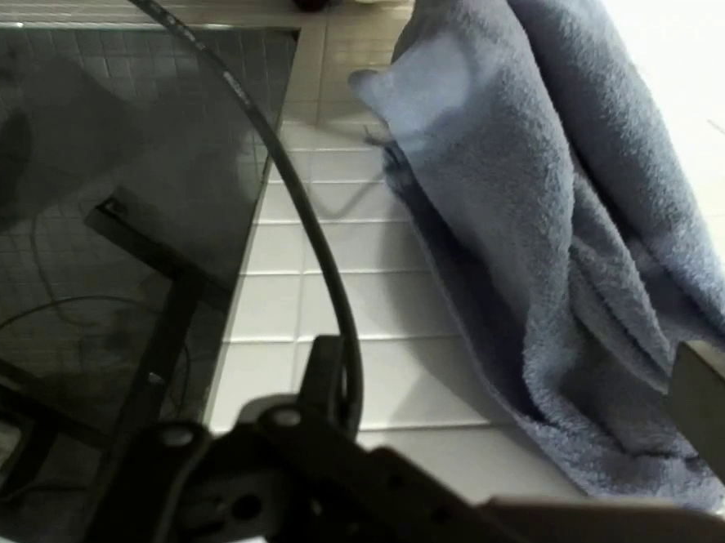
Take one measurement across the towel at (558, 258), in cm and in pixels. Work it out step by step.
Physical size: about 14.5 cm
Endpoints: (452, 310), (693, 194)
Apparent size = sqrt((693 - 452)^2 + (310 - 194)^2) = 267 px
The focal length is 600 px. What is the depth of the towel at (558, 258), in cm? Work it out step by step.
Distance = focal length * physical size / apparent size = 600 * 14.5 / 267 = 32.6 cm
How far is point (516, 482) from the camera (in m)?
0.299
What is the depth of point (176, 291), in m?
1.521
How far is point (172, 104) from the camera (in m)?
1.351
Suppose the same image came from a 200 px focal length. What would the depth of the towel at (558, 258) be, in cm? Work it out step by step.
Distance = focal length * physical size / apparent size = 200 * 14.5 / 267 = 10.9 cm
